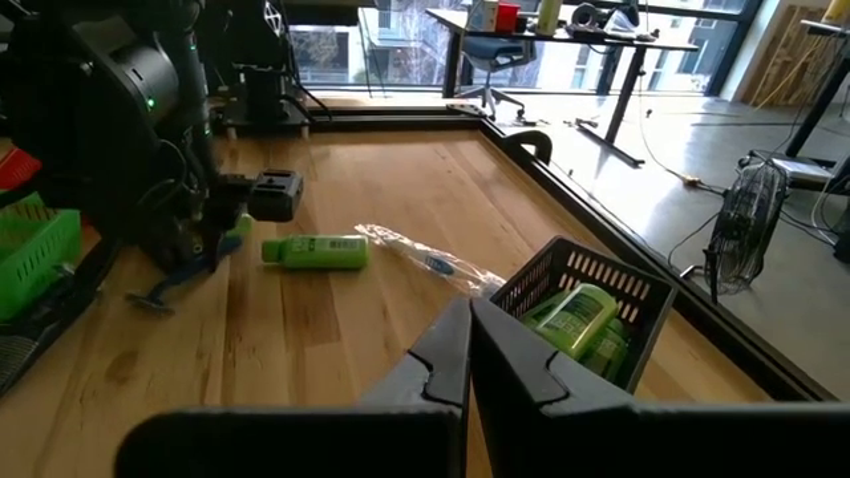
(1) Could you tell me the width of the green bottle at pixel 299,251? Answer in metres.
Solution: 0.031 m
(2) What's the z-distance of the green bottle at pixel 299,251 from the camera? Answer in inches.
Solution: 15.6 in
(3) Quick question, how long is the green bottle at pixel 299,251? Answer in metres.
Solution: 0.097 m
